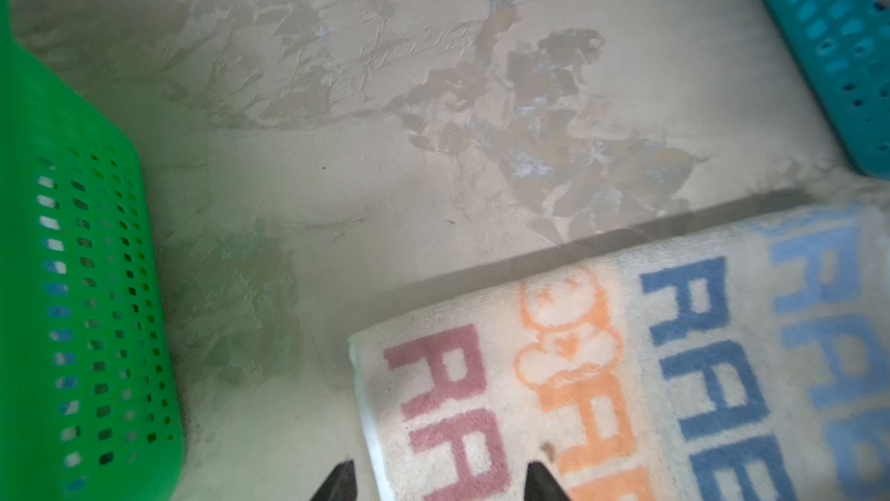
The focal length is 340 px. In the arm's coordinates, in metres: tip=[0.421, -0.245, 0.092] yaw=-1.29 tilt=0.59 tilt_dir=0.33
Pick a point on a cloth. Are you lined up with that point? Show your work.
Cloth: pixel (708, 373)
Spot straight below the gripper: (442, 384)
Offset right in the picture ≈ 0.133 m
Offset up in the picture ≈ 0.003 m
Picture right, in the arm's axes = (cos(yaw), sin(yaw)) = (cos(-1.29), sin(-1.29)) = (0.277, -0.961)
Picture up, in the arm's axes = (-sin(yaw), cos(yaw)) = (0.961, 0.277)
Move = offset right × picture right + offset up × picture up = 0.133 × (0.277, -0.961) + 0.003 × (0.961, 0.277) = (0.040, -0.127) m
Goal = tip + move = (0.421, -0.245) + (0.040, -0.127) = (0.461, -0.372) m
Length of the move = √(0.040² + (-0.127)²) = 0.133 m
Lined up (within 0.02 m)? 0.133 ≥ 0.02, so no
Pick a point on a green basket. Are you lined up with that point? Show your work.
Green basket: pixel (79, 461)
Spot straight below the gripper: (442, 384)
Offset right in the picture ≈ -0.112 m
Offset up in the picture ≈ -0.008 m
Picture right, in the arm's axes = (cos(yaw), sin(yaw)) = (cos(-1.29), sin(-1.29)) = (0.277, -0.961)
Picture up, in the arm's axes = (-sin(yaw), cos(yaw)) = (0.961, 0.277)
Move = offset right × picture right + offset up × picture up = -0.112 × (0.277, -0.961) + (-0.008) × (0.961, 0.277) = (-0.039, 0.105) m
Goal = tip + move = (0.421, -0.245) + (-0.039, 0.105) = (0.382, -0.140) m
Length of the move = √((-0.039)² + 0.105²) = 0.112 m
Lined up (within 0.02 m)? 0.112 ≥ 0.02, so no
